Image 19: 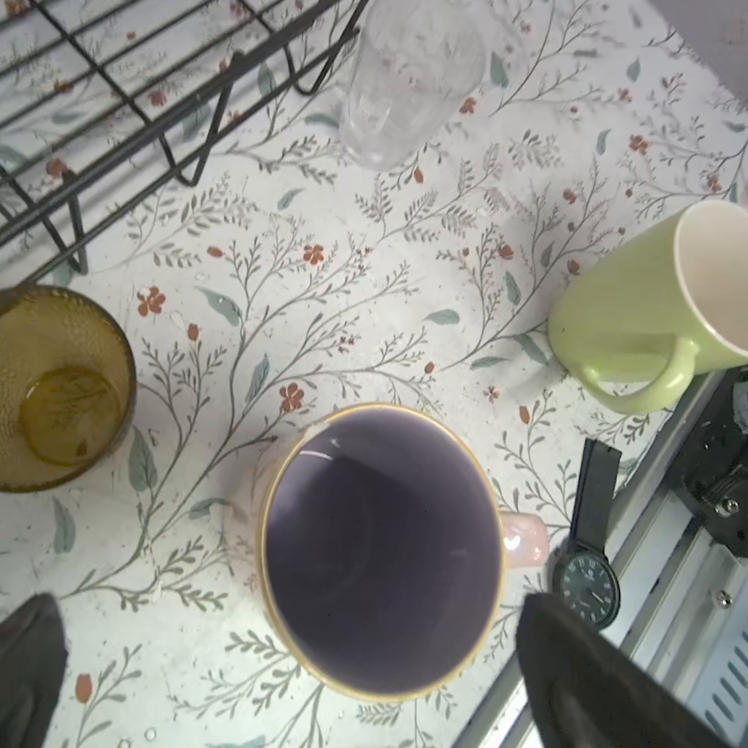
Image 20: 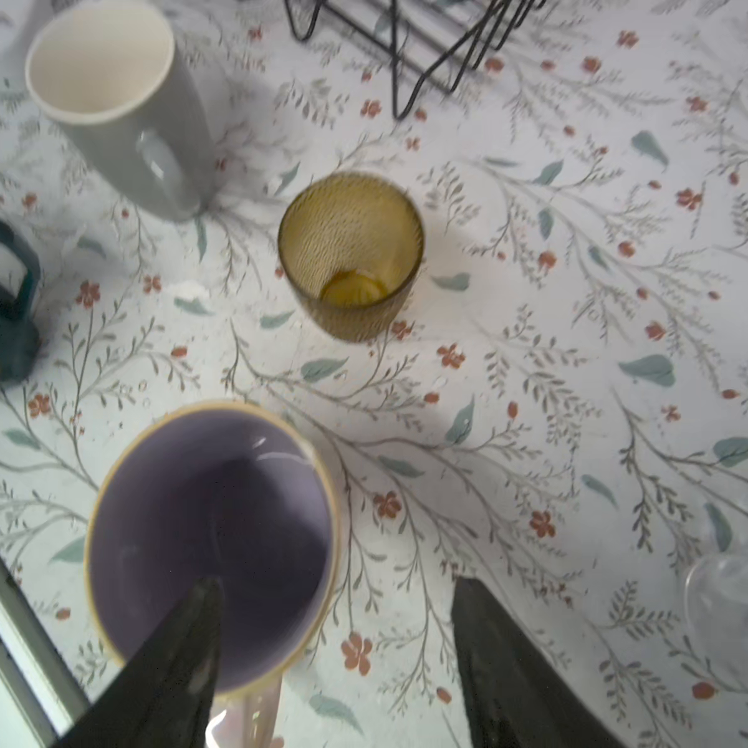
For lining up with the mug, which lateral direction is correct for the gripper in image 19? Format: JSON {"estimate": "right"}
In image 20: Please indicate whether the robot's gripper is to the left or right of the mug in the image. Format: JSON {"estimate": "right"}
